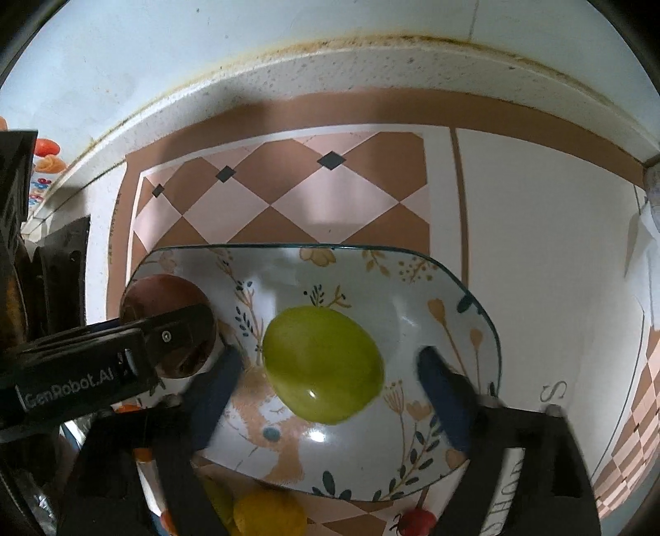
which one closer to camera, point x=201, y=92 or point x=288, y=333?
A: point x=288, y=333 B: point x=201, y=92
A
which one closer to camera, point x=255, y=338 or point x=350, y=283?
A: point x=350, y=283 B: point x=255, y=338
A
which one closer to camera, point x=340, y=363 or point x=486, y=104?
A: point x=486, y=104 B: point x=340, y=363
B
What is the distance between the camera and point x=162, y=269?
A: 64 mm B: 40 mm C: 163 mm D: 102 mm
C
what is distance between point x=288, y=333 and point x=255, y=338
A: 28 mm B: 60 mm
B
